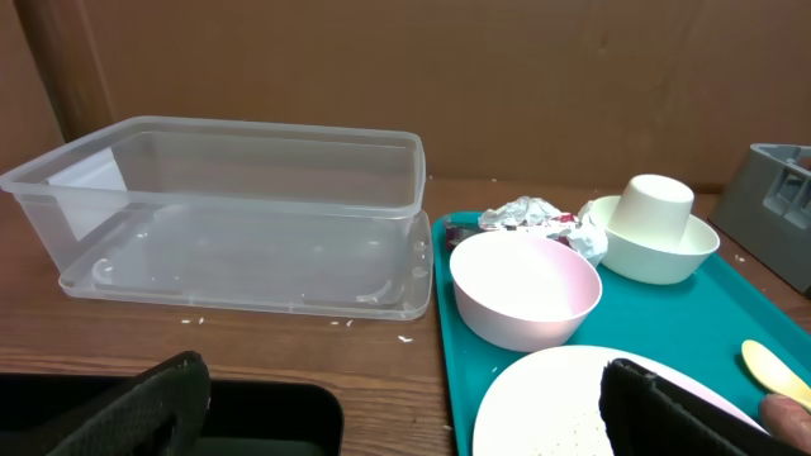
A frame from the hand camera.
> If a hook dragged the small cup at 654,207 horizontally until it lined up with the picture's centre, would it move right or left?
left
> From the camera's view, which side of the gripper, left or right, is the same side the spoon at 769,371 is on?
right
